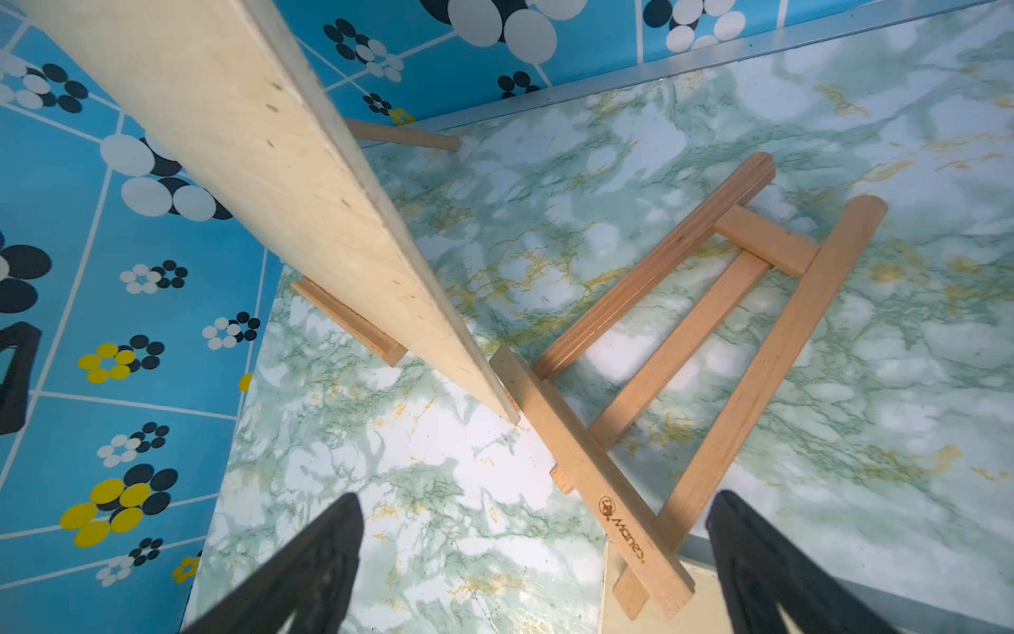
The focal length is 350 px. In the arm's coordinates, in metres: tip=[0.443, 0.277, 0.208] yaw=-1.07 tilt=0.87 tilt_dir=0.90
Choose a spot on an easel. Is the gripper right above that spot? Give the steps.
Easel: pixel (646, 535)
Spot straight below the gripper: (639, 464)
Gap right in the image ≈ 0.009 m
Gap up in the image ≈ -0.031 m
Image right, in the arm's axes = (cos(yaw), sin(yaw)) = (cos(-1.07), sin(-1.07)) = (0.480, -0.877)
Image up, in the arm's axes = (-sin(yaw), cos(yaw)) = (0.877, 0.480)
Move = gap right × image right + gap up × image up = 0.009 × (0.480, -0.877) + (-0.031) × (0.877, 0.480) = (-0.023, -0.023) m
New position = tip + move = (0.443, 0.277) + (-0.023, -0.023) = (0.420, 0.254) m
Distance to move = √((-0.023)² + (-0.023)²) = 0.033 m
Lined up (within 0.02 m)? 0.033 ≥ 0.02, so no
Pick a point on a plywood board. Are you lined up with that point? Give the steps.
Plywood board: pixel (202, 67)
Spot straight below the gripper: (639, 464)
Gap right in the image ≈ -0.096 m
Gap up in the image ≈ 0.129 m
Image right, in the arm's axes = (cos(yaw), sin(yaw)) = (cos(-1.07), sin(-1.07)) = (0.480, -0.877)
Image up, in the arm's axes = (-sin(yaw), cos(yaw)) = (0.877, 0.480)
Move = gap right × image right + gap up × image up = -0.096 × (0.480, -0.877) + 0.129 × (0.877, 0.480) = (0.067, 0.146) m
New position = tip + move = (0.443, 0.277) + (0.067, 0.146) = (0.510, 0.423) m
Distance to move = √(0.067² + 0.146²) = 0.161 m
Lined up (within 0.02 m)? 0.161 ≥ 0.02, so no
